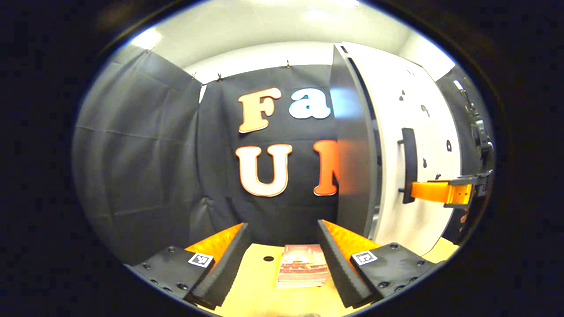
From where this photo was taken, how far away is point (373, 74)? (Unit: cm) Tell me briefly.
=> Point (373, 74) is at a depth of 23.4 centimeters.
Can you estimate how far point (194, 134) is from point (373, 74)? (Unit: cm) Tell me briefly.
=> Point (373, 74) and point (194, 134) are 93.8 centimeters apart.
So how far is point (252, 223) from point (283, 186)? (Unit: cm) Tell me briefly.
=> The vector from point (252, 223) to point (283, 186) has a length of 33.2 centimeters.
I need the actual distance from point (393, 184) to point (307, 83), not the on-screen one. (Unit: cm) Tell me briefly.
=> Between point (393, 184) and point (307, 83), the distance is 80.6 centimeters.
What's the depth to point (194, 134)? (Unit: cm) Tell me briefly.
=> The distance from the camera to point (194, 134) is 74.8 centimeters.
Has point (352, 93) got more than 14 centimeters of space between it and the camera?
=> Yes.
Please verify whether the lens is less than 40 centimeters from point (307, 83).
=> No.
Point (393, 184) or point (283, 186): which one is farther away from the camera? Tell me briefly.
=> Of the pair point (393, 184) and point (283, 186), the one farther out is point (283, 186).
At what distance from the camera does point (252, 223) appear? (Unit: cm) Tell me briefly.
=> The estimated depth of point (252, 223) from the camera is 75.4 centimeters.
